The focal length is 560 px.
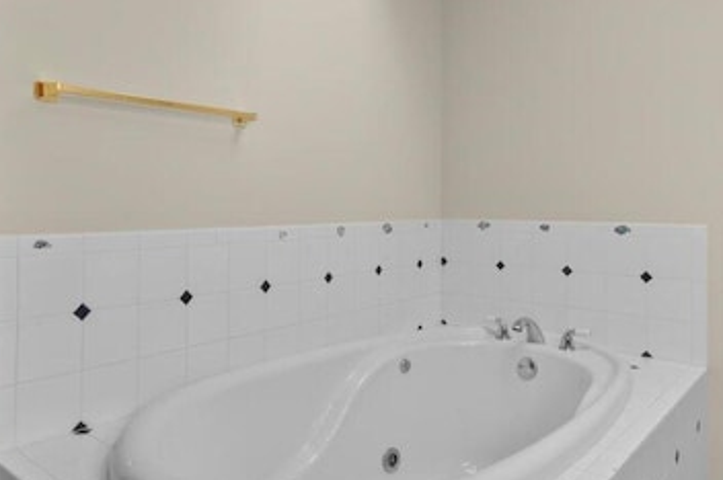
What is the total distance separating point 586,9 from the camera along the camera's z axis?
2.19 metres

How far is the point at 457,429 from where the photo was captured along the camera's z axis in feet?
7.00

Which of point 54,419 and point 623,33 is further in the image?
point 623,33

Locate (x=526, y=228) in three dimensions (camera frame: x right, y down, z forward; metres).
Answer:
(0.71, -0.05, 2.41)

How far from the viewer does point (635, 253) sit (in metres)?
2.12

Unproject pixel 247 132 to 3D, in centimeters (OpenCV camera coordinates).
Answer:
(-37, -36, 186)

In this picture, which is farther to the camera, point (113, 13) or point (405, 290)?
point (405, 290)

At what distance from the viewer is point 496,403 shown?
212 cm

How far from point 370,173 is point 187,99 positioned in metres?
0.87

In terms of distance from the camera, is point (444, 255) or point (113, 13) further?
point (444, 255)

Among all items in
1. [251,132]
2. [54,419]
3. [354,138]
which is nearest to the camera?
[54,419]

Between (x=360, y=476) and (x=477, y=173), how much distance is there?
54.5 inches

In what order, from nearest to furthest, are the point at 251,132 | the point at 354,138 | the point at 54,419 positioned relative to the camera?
the point at 54,419 < the point at 251,132 < the point at 354,138

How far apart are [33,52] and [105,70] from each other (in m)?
0.17

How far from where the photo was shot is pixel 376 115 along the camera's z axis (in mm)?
2347

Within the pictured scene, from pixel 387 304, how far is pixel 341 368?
1.62 ft

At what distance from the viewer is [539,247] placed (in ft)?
7.79

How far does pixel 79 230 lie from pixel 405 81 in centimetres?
154

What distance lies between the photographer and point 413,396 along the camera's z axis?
211 cm

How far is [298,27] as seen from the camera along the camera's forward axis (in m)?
2.00

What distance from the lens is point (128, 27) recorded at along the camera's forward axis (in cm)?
153

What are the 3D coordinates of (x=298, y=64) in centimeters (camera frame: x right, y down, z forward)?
(-22, -64, 201)

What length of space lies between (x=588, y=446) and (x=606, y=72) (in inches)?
58.4
